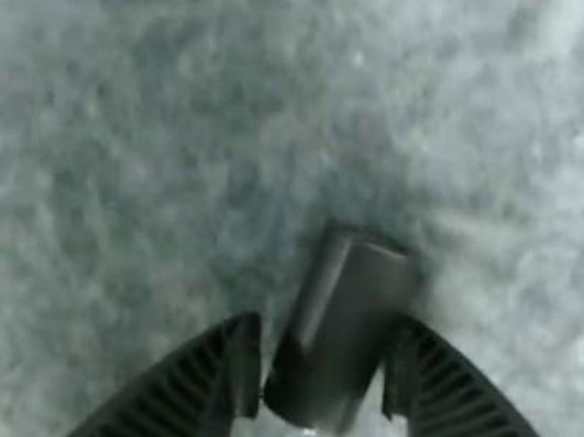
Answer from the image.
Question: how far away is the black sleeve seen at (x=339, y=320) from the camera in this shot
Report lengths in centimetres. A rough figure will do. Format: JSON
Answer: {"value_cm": 11}

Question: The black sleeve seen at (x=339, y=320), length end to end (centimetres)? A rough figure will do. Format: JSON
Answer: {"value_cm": 4}

